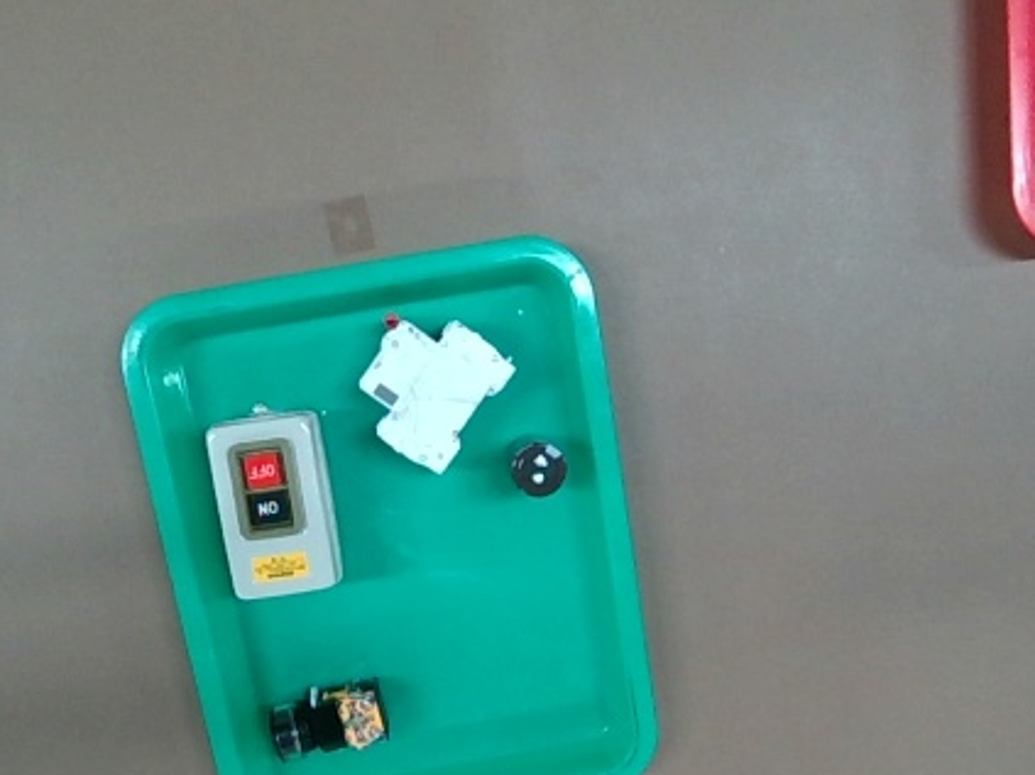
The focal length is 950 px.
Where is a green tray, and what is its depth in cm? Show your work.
Location: (483, 602)
Endpoints: (175, 582), (626, 503)
Span in the image = sqrt((626 - 175)^2 + (582 - 503)^2) = 458 px
Physical span ≈ 26.2 cm
Depth = focal length * physical span / span in the image = 950 * 26.2 / 458 = 54.3 cm
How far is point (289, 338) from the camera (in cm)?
54.6
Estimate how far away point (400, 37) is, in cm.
52.0
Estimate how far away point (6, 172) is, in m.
0.522
